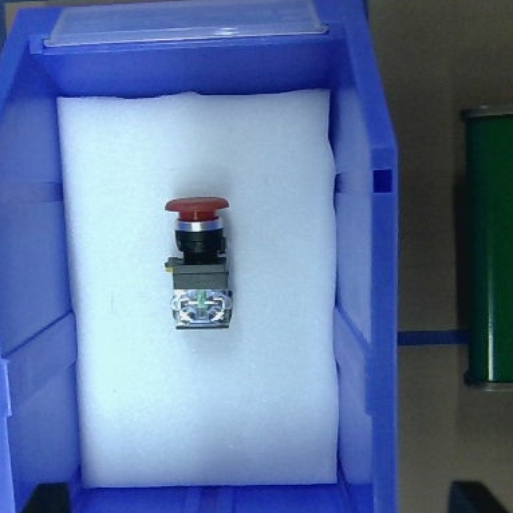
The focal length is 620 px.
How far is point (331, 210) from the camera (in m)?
0.387
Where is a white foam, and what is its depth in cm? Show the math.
Location: (184, 406)
Opposite edges: (195, 94), (207, 483)
Size in pixels = sqrt((207 - 195)^2 + (483 - 94)^2) = 389 px
Physical size ≈ 25.3 cm
Distance from the camera = focal length * physical size / size in pixels = 620 * 25.3 / 389 = 40.3 cm
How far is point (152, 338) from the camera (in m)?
0.406
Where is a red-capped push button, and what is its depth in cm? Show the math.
Location: (193, 209)
Opposite edges: (166, 209), (217, 209)
Size in pixels = 217 - 166 = 51 px
Physical size ≈ 3.0 cm
Distance from the camera = focal length * physical size / size in pixels = 620 * 3.0 / 51 = 36.5 cm
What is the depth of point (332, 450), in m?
0.407
